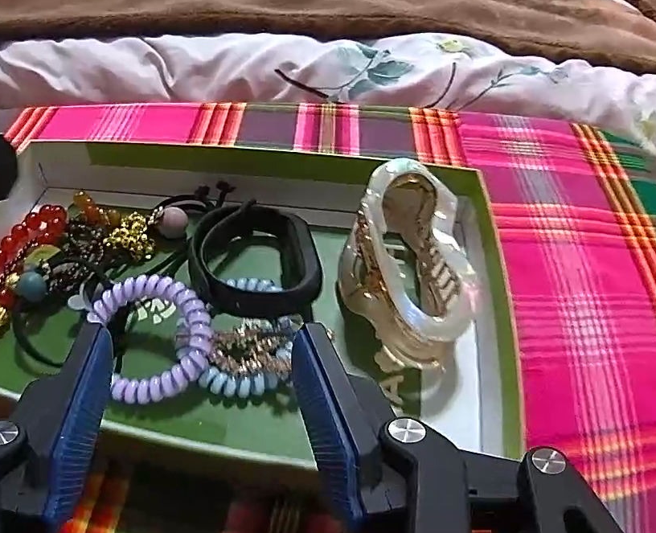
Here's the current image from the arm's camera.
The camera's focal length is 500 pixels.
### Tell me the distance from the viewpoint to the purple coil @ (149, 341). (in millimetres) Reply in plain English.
The purple coil @ (149, 341) sits about 195mm away.

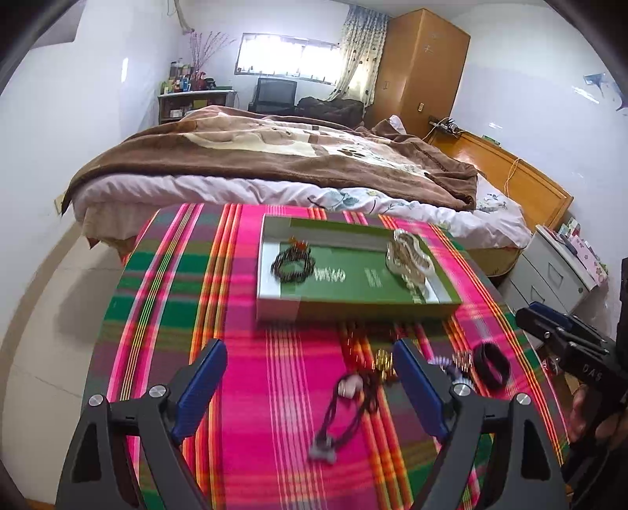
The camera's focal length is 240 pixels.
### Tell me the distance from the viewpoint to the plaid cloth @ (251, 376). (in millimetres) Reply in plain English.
The plaid cloth @ (251, 376) sits about 184mm away.

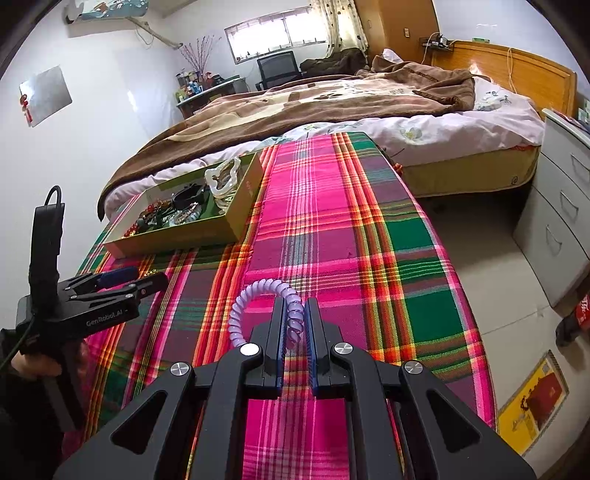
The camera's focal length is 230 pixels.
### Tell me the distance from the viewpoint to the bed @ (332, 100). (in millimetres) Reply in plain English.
The bed @ (332, 100) sits about 801mm away.

